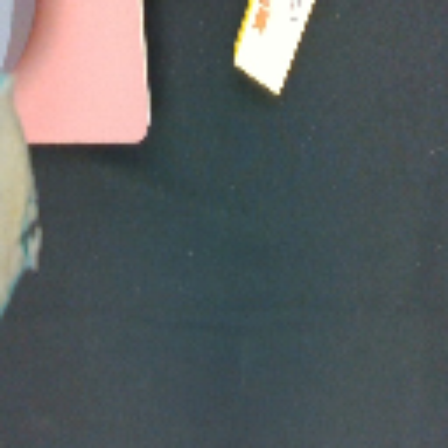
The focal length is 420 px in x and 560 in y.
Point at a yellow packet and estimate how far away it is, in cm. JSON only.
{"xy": [278, 40], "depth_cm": 26.5}
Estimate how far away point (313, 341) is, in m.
0.35
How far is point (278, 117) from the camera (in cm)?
29.6
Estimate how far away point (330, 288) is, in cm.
33.5
